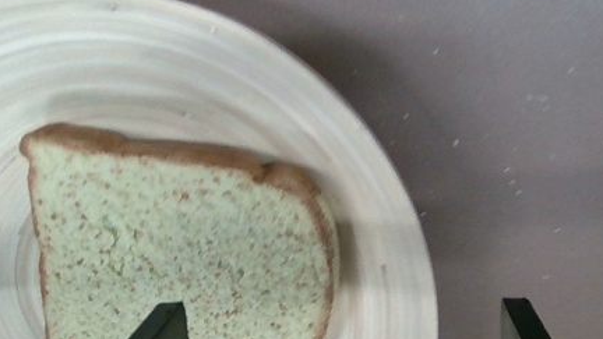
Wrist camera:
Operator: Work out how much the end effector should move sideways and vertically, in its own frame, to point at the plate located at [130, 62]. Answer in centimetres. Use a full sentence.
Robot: The alignment correction needed for the plate located at [130, 62] in the tool frame is 9.4 centimetres left and 7.4 centimetres up.
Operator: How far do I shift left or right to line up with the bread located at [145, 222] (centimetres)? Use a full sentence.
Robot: I need to move sideways to line up with the bread located at [145, 222], and the move is 9.2 centimetres left.
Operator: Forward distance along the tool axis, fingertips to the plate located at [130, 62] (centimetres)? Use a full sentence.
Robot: Projected onto the approach axis, the distance from the fingertips to the plate located at [130, 62] comes to 7.4 centimetres.
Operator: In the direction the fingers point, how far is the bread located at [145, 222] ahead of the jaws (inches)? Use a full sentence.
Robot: The forward offset of the bread located at [145, 222] from the gripper's fingertips along the approach axis is 3.0 inches.
